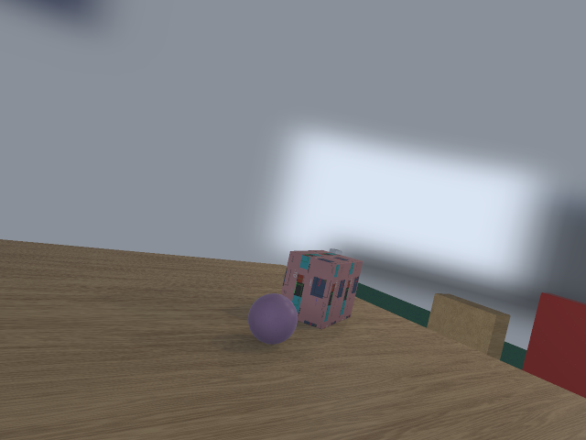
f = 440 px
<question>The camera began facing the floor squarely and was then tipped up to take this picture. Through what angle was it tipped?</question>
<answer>around 87°</answer>
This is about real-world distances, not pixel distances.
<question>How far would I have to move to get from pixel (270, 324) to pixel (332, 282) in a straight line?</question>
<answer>around 14.7 cm</answer>
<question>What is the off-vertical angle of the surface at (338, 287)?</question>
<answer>around 0°</answer>
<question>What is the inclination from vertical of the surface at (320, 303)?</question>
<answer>around 0°</answer>
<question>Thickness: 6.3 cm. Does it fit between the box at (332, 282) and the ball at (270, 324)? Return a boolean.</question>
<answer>true</answer>
